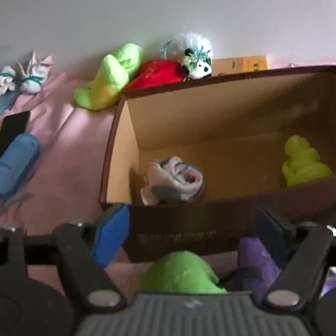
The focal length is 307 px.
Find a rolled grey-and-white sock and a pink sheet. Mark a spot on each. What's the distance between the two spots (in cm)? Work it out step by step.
Rolled grey-and-white sock: at (173, 180), depth ≈ 35.8 cm
Pink sheet: at (50, 117), depth ≈ 60.6 cm
Difference across the image ≈ 30.1 cm
Depth difference = 60.6 − 35.8 = 24.8 cm
Distance = √(difference across the image² + depth difference²) = √(30.1² + 24.8²) = 39.0 cm
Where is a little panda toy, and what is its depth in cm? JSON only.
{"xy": [196, 60], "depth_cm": 61.9}
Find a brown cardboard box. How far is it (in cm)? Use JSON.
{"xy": [186, 234], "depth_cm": 27.6}
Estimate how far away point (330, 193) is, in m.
0.257
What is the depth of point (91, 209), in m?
0.410
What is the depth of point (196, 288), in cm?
21.4
